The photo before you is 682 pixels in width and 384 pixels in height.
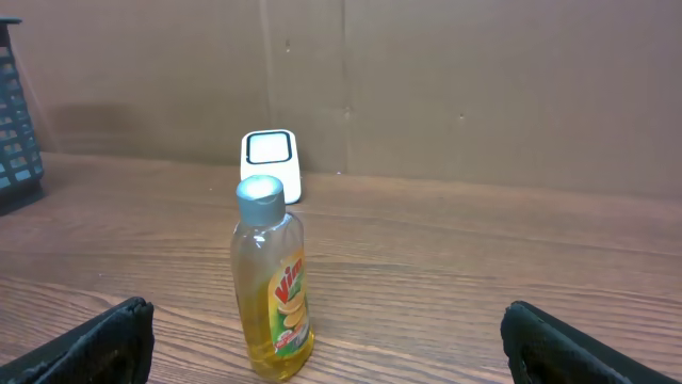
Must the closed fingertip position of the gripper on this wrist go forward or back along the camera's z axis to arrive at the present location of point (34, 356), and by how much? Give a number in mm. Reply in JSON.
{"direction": "back", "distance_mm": 32}

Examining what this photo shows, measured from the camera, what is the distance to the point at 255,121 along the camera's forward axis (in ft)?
2.18

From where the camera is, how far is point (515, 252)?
1.373 ft

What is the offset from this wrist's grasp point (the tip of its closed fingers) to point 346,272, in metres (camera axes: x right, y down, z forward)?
(0.010, 0.059, 0.300)

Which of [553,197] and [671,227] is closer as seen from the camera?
[671,227]

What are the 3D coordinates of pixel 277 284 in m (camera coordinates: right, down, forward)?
(-0.042, 0.065, 0.240)

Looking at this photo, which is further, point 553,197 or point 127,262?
point 553,197

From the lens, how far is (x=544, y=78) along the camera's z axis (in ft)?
1.67

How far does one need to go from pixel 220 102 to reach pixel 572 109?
603mm

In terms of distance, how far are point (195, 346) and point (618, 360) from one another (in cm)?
32.3

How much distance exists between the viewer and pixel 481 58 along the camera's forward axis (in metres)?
0.52

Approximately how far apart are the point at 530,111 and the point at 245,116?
1.622ft

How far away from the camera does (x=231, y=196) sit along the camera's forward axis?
0.58 meters

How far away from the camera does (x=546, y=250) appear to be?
0.42m

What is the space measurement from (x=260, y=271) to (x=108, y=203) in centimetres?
47.3

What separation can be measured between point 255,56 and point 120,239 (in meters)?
0.37

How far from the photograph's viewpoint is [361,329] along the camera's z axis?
1.053ft

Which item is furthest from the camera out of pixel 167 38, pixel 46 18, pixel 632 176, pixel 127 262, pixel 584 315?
pixel 46 18

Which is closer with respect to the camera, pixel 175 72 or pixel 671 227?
pixel 671 227

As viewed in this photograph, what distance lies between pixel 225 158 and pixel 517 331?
0.70 metres

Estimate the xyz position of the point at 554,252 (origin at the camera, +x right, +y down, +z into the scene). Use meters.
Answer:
(0.263, 0.075, 0.416)

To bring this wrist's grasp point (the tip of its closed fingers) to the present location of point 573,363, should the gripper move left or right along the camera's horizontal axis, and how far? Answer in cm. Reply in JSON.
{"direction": "right", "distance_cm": 4.7}

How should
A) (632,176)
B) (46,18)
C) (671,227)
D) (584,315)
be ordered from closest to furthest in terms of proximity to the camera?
(584,315)
(671,227)
(632,176)
(46,18)

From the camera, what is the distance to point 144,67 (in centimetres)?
68.0

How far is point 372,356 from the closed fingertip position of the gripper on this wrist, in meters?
0.23

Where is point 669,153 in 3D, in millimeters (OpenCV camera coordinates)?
(490, -55, 506)

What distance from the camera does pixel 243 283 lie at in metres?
0.24
